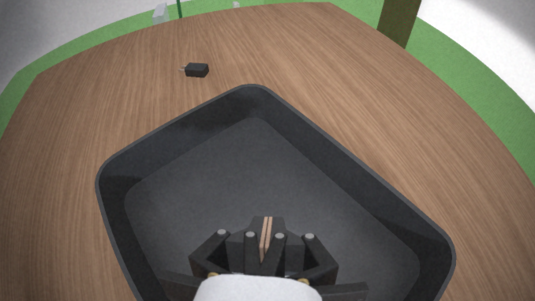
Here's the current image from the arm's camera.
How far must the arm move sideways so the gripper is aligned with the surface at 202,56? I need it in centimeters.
17.0 cm to the left.
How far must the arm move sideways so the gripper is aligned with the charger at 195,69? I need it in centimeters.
15.4 cm to the left.
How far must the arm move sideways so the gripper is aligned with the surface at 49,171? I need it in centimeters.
38.8 cm to the left.
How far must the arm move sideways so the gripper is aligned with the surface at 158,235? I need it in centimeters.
12.7 cm to the left.
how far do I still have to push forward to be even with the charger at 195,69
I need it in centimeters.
26.4 cm.
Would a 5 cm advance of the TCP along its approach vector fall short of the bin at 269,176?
Yes.
